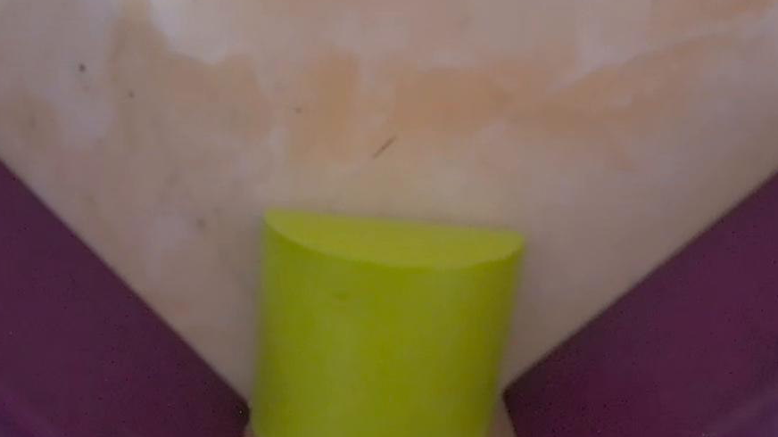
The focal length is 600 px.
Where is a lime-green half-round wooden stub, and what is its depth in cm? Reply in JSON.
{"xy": [384, 295], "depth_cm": 6.8}
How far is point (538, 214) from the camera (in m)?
0.084
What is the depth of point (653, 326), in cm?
7.6
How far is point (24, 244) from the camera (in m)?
0.074
